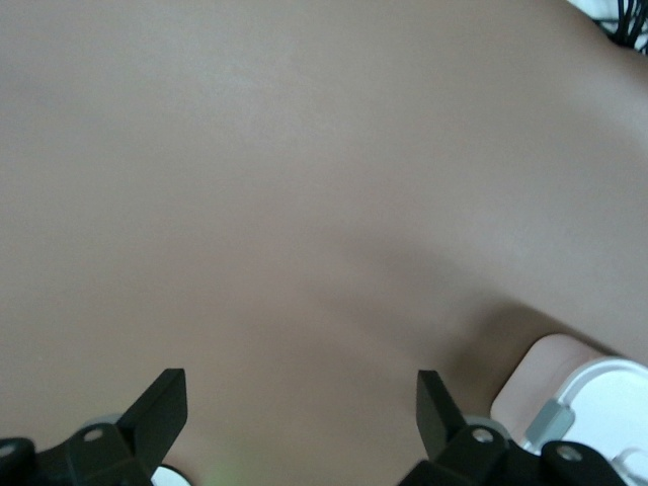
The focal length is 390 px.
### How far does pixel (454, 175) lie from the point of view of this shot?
Approx. 0.571 meters.

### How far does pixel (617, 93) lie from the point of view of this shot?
Approx. 0.550 meters.

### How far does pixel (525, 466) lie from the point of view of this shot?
Approx. 0.100 meters.

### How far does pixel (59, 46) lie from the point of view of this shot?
Approx. 0.553 meters.

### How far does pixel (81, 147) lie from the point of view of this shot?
Approx. 0.579 meters.

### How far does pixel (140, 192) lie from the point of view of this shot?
Approx. 0.589 meters.

